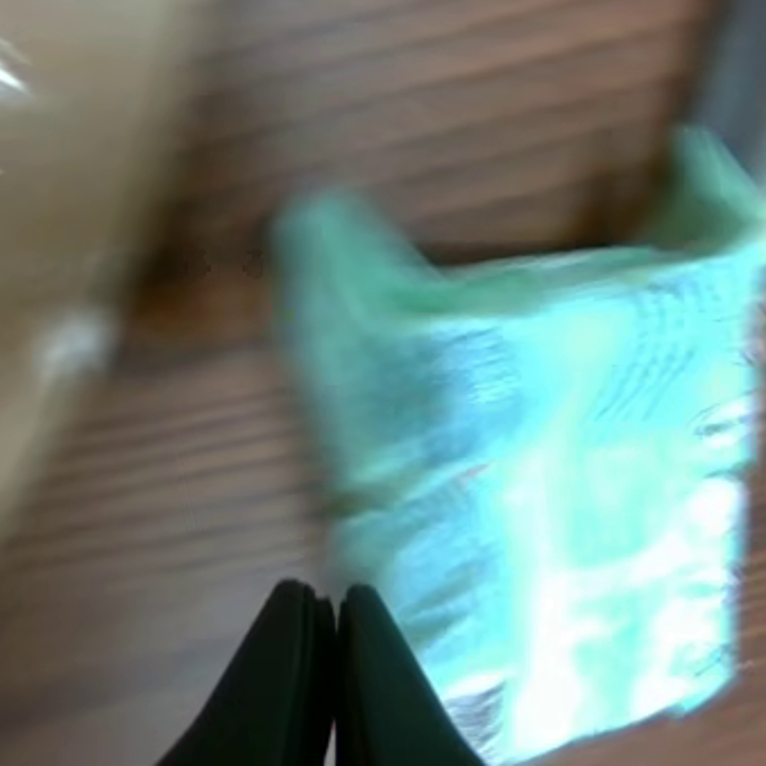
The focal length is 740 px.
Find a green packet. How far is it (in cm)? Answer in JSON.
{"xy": [531, 388], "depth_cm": 10.9}
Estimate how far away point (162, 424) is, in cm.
12.9
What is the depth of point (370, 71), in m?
0.118
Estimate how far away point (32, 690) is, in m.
0.139
